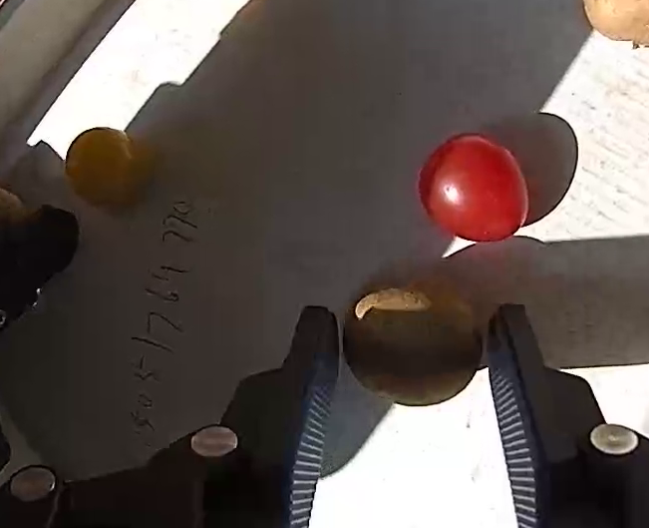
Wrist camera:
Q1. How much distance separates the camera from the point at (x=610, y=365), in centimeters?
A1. 12 cm.

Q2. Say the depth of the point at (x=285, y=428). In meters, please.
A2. 0.09 m.

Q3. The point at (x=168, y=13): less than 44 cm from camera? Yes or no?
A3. Yes.

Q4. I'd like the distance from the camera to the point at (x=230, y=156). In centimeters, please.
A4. 16 cm.

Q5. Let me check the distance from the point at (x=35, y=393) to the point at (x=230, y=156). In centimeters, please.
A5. 9 cm.

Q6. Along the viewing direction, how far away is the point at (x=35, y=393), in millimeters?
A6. 159 mm.

